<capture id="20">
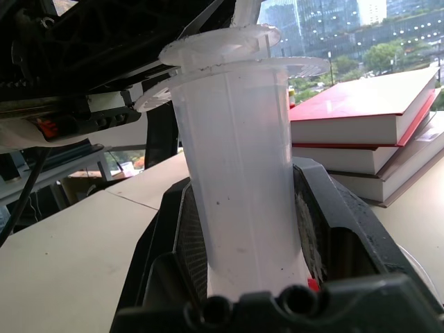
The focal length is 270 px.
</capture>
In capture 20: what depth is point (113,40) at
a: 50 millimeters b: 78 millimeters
b
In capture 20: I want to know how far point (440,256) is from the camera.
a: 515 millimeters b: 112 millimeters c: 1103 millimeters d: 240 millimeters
d
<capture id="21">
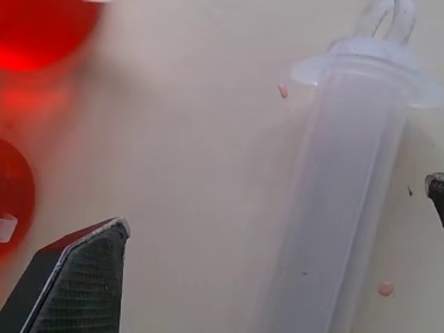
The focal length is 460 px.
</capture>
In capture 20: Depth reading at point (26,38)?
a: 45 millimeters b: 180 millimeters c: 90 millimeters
c
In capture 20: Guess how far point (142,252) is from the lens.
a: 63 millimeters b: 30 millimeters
a
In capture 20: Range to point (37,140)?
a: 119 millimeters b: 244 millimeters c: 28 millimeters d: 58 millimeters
a
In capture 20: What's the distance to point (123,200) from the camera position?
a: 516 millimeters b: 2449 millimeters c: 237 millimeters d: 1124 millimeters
a
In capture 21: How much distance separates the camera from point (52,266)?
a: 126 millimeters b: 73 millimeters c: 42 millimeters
b
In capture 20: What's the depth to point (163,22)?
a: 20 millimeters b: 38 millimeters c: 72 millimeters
c
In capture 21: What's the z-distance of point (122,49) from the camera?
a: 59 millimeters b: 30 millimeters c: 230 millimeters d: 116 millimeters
c
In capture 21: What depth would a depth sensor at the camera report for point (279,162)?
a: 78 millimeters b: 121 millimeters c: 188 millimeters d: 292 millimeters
c
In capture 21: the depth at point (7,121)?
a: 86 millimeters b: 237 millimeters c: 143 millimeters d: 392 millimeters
b
